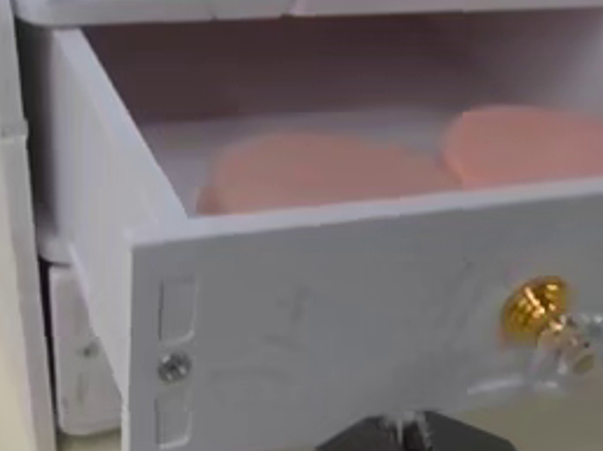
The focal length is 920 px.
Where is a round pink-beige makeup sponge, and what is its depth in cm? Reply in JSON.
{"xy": [279, 169], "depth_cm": 17.5}
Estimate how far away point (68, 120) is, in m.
0.167
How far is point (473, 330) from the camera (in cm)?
15.2
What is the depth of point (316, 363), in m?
0.142
